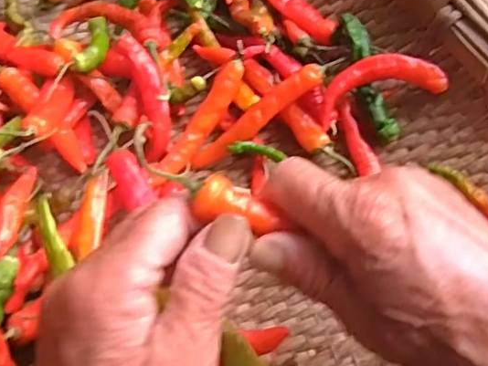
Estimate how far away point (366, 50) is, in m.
0.338
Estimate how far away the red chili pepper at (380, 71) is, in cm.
34.0
